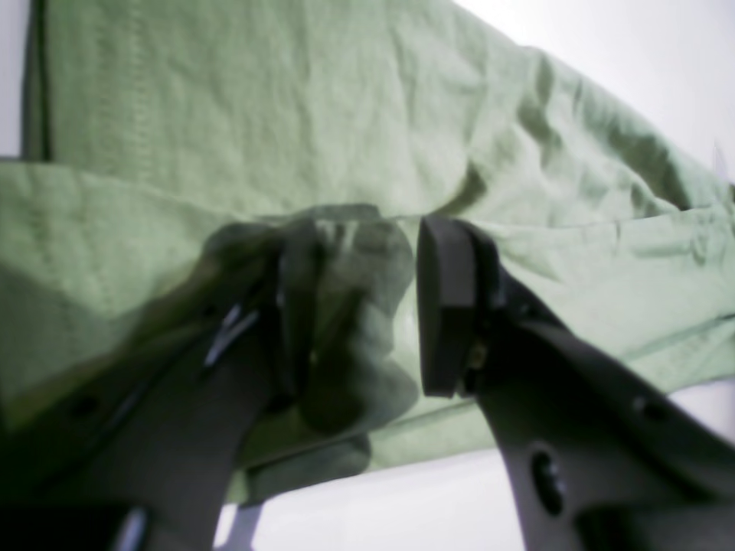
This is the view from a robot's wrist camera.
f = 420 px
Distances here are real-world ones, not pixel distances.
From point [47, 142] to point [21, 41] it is thirty millimetres.
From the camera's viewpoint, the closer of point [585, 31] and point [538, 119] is point [538, 119].
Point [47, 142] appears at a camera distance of one hundred three millimetres.
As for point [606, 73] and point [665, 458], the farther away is point [606, 73].
